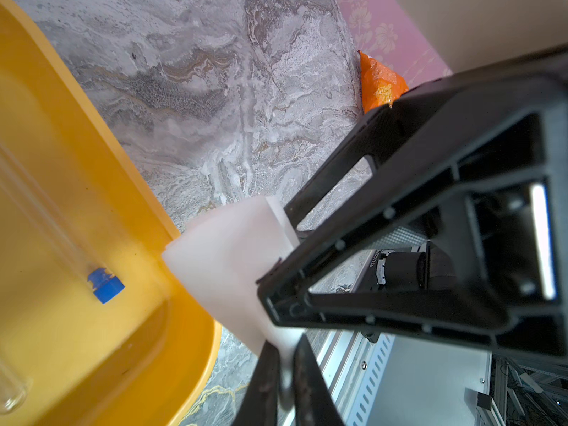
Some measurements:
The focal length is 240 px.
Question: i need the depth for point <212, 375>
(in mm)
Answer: 211 millimeters

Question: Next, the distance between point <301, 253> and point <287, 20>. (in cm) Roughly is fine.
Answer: 37 centimeters

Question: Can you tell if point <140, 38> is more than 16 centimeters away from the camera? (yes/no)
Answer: Yes

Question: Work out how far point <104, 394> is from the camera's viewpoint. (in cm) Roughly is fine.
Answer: 16 centimeters

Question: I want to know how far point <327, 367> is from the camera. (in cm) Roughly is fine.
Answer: 30 centimeters

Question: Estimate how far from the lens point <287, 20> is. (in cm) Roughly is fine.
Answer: 33 centimeters

